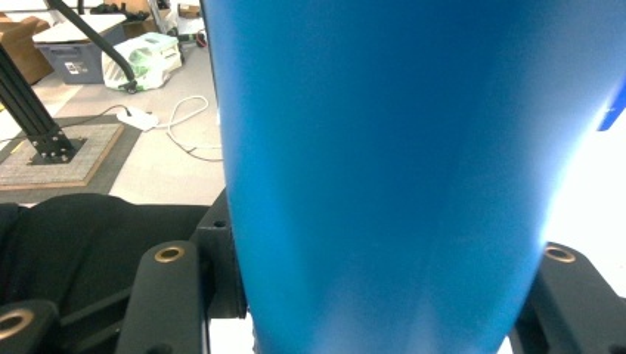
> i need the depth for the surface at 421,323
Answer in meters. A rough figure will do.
roughly 0.06 m
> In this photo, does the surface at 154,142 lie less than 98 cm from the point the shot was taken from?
no
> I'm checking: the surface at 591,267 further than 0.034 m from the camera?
yes
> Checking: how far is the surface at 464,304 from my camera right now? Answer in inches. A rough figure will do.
roughly 2 in
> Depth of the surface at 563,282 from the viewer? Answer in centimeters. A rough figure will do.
roughly 7 cm
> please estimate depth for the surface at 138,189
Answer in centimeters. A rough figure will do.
roughly 170 cm
